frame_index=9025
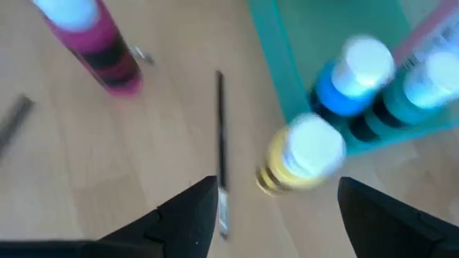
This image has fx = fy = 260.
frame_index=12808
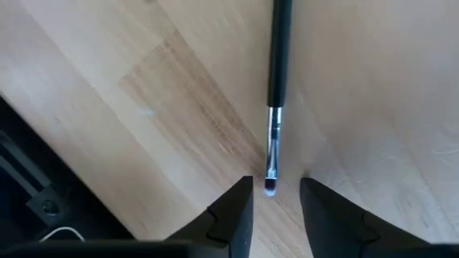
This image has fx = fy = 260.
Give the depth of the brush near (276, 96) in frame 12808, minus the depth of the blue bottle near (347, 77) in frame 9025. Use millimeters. -51 mm
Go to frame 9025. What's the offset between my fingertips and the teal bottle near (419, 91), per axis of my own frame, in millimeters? right by 83 mm / up by 31 mm / forward by 55 mm
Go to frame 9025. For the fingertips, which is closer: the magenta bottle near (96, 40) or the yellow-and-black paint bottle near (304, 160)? the yellow-and-black paint bottle
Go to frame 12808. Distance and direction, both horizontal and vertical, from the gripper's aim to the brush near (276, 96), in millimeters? left by 4 mm / up by 39 mm
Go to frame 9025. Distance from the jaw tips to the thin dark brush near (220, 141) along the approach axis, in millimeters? 106 mm
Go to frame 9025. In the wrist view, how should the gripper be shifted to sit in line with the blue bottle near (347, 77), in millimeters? right by 38 mm / up by 40 mm
